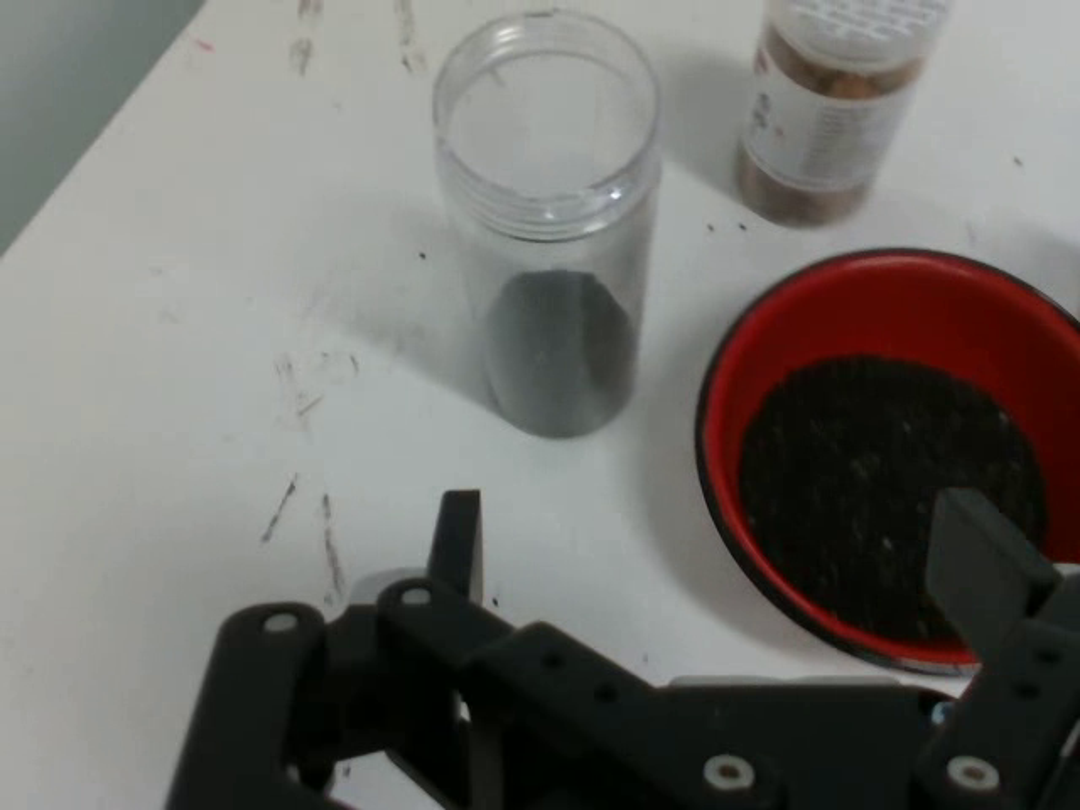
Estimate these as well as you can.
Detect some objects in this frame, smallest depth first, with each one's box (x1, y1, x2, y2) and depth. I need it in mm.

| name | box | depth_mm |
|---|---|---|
| clear plastic jar | [434, 12, 662, 437] | 275 |
| spice bottle | [737, 0, 952, 224] | 368 |
| red bowl | [695, 250, 1080, 673] | 389 |

